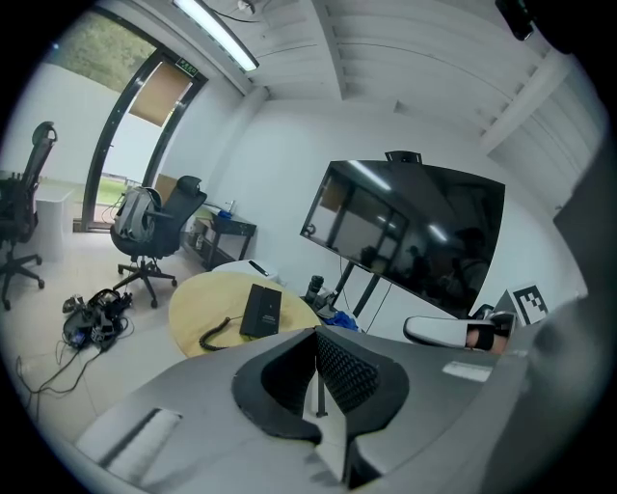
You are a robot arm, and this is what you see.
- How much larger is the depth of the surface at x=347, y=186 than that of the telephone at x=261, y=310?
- 50.4 cm.
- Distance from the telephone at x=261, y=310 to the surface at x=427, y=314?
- 129.2 cm.
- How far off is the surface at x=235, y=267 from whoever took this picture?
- 116.4 cm.
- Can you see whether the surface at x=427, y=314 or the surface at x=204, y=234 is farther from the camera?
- The surface at x=204, y=234.
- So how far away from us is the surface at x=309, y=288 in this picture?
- 89.2 cm.
